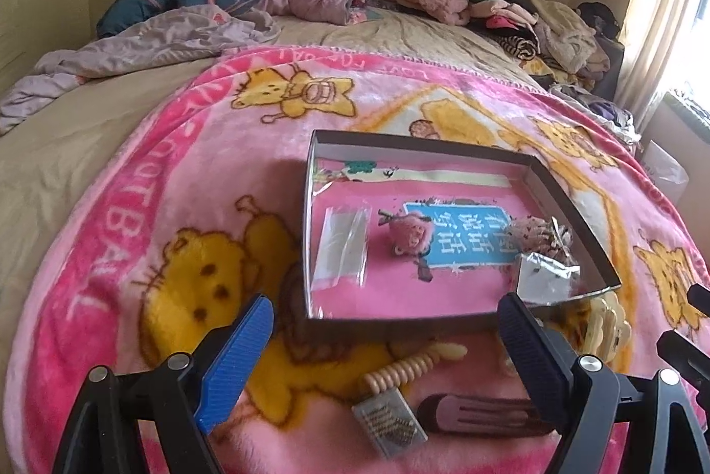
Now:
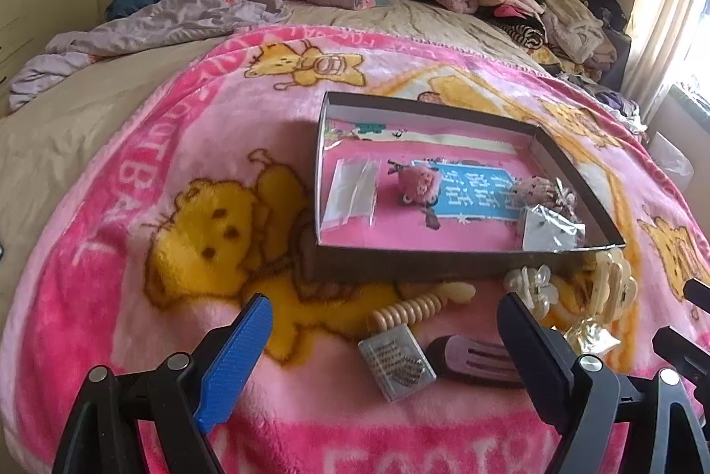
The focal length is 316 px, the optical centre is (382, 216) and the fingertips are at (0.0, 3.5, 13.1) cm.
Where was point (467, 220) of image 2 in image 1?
[460, 269]
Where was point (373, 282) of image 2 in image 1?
[366, 342]
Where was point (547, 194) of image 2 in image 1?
[542, 236]
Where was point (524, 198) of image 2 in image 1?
[519, 240]
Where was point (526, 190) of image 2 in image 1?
[521, 233]
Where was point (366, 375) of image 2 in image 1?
[361, 436]
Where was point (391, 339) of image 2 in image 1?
[383, 403]
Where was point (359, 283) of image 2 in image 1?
[352, 343]
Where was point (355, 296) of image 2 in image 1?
[348, 355]
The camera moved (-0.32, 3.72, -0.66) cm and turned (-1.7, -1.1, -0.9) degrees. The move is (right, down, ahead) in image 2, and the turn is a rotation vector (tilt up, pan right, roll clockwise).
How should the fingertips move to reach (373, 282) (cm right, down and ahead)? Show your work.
Same point in image 1: (366, 342)
Lens distortion: too large to triangulate
Depth by eye ~ 22.3 cm
Right of the camera = (x - centre x) * depth / focal length = (373 - 382) * 22.3 / 316 = -0.6 cm
Down from the camera = (y - centre y) * depth / focal length = (282 - 216) * 22.3 / 316 = 4.7 cm
Offset = (right, down, depth) - fingertips = (-0.6, 4.7, 22.3) - (0.0, 3.5, 13.1) = (-0.6, 1.2, 9.2) cm
Between the fingers? no
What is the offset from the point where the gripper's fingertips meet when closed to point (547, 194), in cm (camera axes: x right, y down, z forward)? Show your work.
Same point in image 1: (542, 236)
Lens distortion: too large to triangulate
Depth by eye ~ 29.1 cm
Right of the camera ~ 16.8 cm
Down from the camera ~ -2.2 cm
Offset = (right, down, depth) - fingertips = (16.8, -2.2, 29.1) - (0.0, 3.5, 13.1) = (16.8, -5.7, 16.0) cm
Between the fingers? no
